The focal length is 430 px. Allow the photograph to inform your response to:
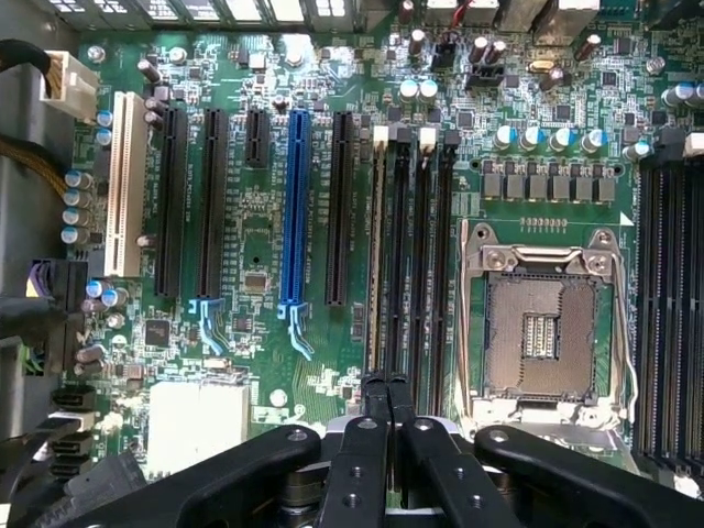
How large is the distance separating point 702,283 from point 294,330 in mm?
187

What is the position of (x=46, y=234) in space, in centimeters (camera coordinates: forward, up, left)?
(20.5, 1.6, 14.6)

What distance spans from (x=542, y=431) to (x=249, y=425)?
5.30 inches

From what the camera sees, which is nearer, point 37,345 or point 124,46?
point 37,345

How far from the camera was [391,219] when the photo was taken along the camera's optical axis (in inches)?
8.02

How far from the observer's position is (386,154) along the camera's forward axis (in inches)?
7.74

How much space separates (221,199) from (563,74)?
17.3 cm

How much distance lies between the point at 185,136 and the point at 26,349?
4.50 inches

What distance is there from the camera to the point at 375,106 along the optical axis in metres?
0.208

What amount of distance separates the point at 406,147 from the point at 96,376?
0.185 m

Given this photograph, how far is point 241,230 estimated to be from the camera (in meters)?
0.210

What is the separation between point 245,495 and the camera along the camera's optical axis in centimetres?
8.9

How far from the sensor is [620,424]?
0.196 metres

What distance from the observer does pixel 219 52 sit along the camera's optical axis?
212 mm

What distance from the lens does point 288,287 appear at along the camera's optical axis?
19.9 centimetres

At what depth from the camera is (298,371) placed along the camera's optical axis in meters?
0.207

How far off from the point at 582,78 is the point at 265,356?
201 mm

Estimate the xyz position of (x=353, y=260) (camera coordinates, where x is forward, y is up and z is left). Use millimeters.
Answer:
(206, 4, -1)

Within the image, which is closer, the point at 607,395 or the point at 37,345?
the point at 37,345

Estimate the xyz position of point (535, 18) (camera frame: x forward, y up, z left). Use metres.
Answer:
(0.196, 0.115, -0.084)

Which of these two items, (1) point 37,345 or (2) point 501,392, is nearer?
(1) point 37,345
